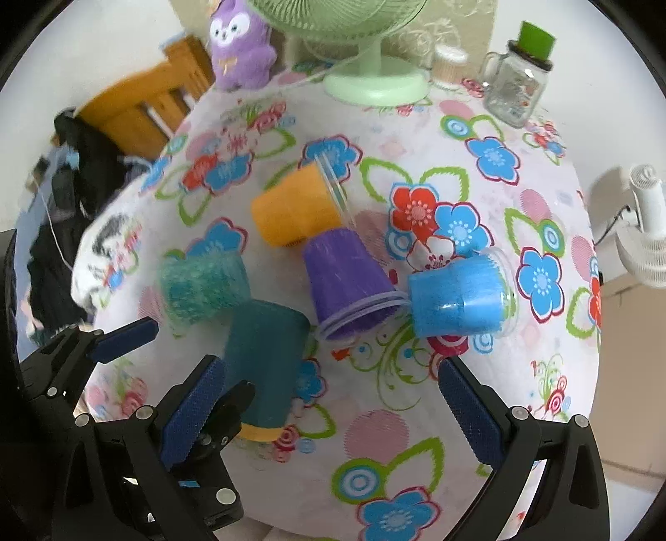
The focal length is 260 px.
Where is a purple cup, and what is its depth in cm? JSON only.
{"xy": [345, 283], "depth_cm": 17.4}
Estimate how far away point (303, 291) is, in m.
0.24
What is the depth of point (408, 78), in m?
0.29
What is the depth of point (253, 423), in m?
0.16
